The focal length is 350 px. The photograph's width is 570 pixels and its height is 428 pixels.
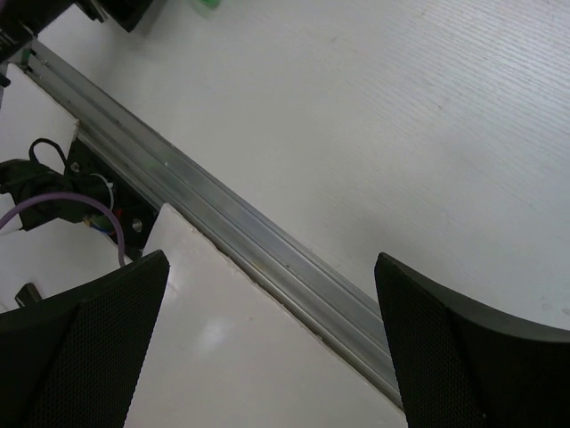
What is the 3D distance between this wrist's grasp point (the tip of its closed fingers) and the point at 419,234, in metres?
0.24

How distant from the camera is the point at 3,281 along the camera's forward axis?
73.6 centimetres

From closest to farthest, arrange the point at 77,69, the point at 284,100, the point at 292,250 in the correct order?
the point at 284,100
the point at 292,250
the point at 77,69

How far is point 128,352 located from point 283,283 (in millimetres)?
318

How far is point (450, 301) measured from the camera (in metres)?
0.09

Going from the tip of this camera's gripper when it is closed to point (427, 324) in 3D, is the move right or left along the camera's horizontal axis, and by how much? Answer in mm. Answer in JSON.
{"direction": "right", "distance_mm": 45}

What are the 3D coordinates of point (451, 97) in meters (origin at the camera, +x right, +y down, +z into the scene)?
(0.150, -0.109, 0.311)

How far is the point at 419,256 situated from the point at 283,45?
261mm

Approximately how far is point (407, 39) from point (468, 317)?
312 millimetres

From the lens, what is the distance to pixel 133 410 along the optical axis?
0.60m

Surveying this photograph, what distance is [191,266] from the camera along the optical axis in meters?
0.48

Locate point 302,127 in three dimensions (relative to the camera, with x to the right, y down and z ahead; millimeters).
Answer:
(19, -100, 378)

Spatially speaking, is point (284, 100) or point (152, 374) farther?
point (152, 374)

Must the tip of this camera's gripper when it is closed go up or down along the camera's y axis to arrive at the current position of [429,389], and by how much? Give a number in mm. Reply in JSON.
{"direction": "down", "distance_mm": 29}

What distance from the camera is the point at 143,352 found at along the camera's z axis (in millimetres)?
127

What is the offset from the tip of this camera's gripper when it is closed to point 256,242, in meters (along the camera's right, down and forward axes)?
(-0.029, 0.012, 0.284)

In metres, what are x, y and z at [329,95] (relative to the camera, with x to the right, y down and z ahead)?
(0.046, -0.127, 0.359)

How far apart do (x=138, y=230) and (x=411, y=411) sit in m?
0.48

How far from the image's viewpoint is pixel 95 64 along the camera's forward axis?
499 millimetres

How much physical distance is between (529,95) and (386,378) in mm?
312

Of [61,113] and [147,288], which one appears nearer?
[147,288]

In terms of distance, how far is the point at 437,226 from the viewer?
336mm

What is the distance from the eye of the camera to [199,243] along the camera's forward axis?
46.6 centimetres

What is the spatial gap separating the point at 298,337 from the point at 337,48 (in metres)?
0.33

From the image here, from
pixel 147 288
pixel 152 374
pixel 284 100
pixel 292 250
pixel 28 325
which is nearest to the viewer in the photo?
pixel 28 325

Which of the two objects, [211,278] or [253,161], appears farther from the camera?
[211,278]

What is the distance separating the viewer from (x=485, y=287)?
326 mm
